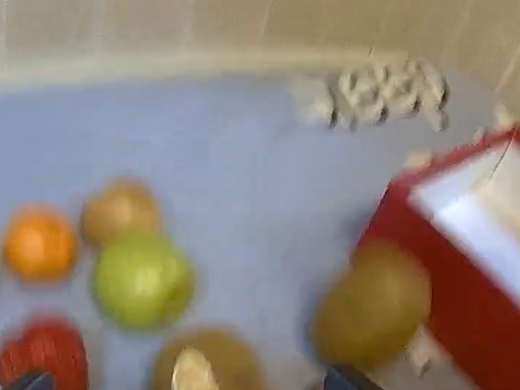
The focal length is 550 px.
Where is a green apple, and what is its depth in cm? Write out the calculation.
Pixel: (142, 279)
Opposite edges: (106, 238), (175, 321)
Apparent span = √((175 - 106)² + (321 - 238)²) = 108 px
Real span ≈ 5.3 cm
Depth = focal length · real span / apparent span = 550 · 5.3 / 108 = 27.0 cm
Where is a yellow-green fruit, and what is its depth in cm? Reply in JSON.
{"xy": [375, 306], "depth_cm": 24.4}
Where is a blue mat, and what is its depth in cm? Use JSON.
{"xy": [245, 169], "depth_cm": 38.1}
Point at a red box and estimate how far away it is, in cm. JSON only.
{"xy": [504, 339], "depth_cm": 25.9}
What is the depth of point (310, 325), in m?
0.30
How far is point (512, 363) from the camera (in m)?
0.26
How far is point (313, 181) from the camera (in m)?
0.39
